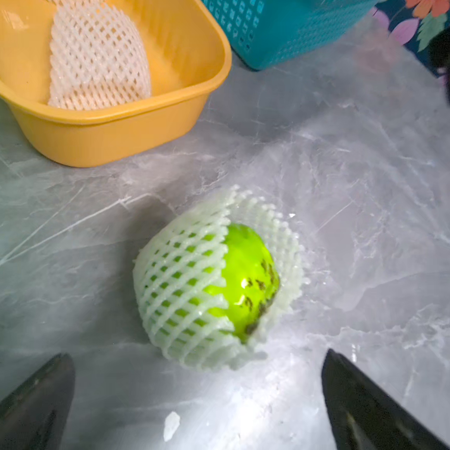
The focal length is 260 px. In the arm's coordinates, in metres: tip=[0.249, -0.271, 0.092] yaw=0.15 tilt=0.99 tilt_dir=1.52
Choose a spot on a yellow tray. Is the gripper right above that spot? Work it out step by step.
Yellow tray: at (2, 18)
Spot straight below the gripper: (166, 368)
Gap right in the picture ≈ -0.161 m
Gap up in the picture ≈ 0.248 m
Picture right, in the arm's axes = (cos(yaw), sin(yaw)) = (cos(0.15), sin(0.15)) = (0.989, 0.149)
Picture up, in the arm's axes = (-sin(yaw), cos(yaw)) = (-0.149, 0.989)
Move = gap right · picture right + gap up · picture up = -0.161 · (0.989, 0.149) + 0.248 · (-0.149, 0.989) = (-0.196, 0.221) m
New position = tip + move = (0.249, -0.271) + (-0.196, 0.221) = (0.053, -0.050) m
Length of the move = √((-0.196)² + 0.221²) = 0.295 m
Lined up (within 0.02 m)? 0.295 ≥ 0.02, so no
